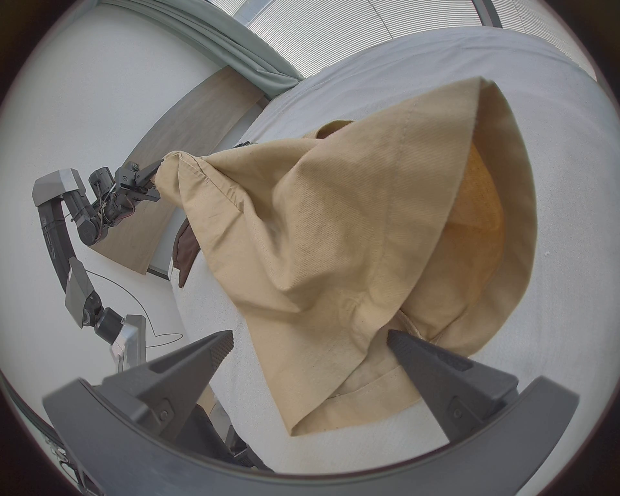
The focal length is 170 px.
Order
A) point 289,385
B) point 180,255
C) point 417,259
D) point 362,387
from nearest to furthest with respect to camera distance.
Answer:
point 417,259 → point 362,387 → point 289,385 → point 180,255

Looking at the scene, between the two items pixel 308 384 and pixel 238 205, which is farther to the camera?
pixel 238 205

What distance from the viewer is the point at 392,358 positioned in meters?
0.08

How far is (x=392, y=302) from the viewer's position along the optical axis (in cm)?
7.4

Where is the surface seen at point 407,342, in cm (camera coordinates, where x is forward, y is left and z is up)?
(6.9, -4.8, -4.6)

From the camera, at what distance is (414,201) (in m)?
0.05

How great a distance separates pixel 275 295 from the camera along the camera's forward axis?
0.441ft

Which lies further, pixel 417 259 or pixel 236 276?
pixel 236 276

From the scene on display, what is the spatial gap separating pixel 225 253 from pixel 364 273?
0.16 m

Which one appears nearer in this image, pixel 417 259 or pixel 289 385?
pixel 417 259

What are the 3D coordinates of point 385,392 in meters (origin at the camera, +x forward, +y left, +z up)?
(0.073, -0.044, -0.084)

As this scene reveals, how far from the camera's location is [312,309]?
0.12m

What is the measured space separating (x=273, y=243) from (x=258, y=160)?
0.280 feet

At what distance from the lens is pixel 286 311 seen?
130 millimetres

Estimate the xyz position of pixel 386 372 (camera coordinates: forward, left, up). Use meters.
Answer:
(0.078, -0.044, -0.071)

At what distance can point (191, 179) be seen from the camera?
0.635ft

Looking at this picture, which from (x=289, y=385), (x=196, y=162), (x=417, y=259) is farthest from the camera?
(x=196, y=162)

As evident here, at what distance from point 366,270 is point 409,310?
0.03m

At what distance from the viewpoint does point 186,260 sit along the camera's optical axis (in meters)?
0.44

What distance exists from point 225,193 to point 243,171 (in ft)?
0.15

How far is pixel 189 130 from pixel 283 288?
117.2 centimetres

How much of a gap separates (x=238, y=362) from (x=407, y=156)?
22.5 cm

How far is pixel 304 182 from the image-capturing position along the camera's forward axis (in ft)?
0.24
